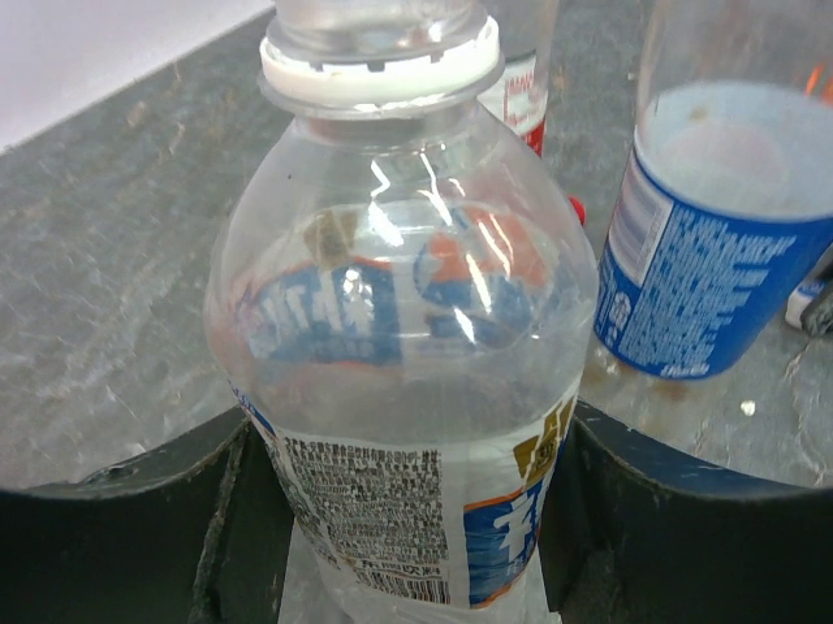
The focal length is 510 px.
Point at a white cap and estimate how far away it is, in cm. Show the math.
Position in the image: (418, 81)
Edge pixels: (265, 80), (500, 59)
Span in pixels = sqrt((500 - 265)**2 + (80 - 59)**2) = 236 px
Actual span ~ 3.3 cm
Depth = focal length * actual span / span in pixels = 510 * 3.3 / 236 = 7.1 cm
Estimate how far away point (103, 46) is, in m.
0.47
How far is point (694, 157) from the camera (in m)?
0.12
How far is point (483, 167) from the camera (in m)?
0.08
